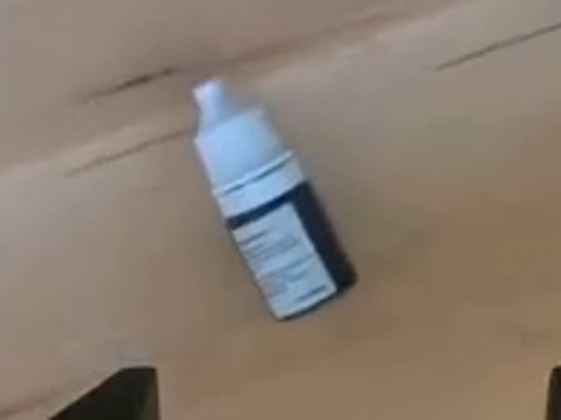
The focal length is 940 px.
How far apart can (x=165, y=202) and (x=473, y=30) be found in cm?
7.4

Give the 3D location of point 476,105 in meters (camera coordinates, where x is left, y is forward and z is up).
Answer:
(-0.042, 0.200, 0.022)

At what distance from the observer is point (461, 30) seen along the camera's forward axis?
0.199 meters

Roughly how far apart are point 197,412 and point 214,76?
0.069 meters

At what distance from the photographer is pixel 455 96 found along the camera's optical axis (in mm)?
199

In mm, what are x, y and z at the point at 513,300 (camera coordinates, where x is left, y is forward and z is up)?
(-51, 204, -20)

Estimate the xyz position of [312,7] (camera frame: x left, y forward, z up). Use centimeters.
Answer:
(-0.7, 19.3, 4.1)

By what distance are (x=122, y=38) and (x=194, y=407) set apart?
3.00 inches

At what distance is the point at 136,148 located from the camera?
189 mm

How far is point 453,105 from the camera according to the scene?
19.9 centimetres

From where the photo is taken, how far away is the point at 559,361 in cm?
20.6

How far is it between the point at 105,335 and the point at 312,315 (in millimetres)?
43

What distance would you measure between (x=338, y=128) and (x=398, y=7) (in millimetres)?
28

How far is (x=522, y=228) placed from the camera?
203 mm

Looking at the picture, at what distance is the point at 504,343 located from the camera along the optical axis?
20.4cm

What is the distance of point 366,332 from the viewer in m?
0.199

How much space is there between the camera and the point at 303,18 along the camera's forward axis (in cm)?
19.3
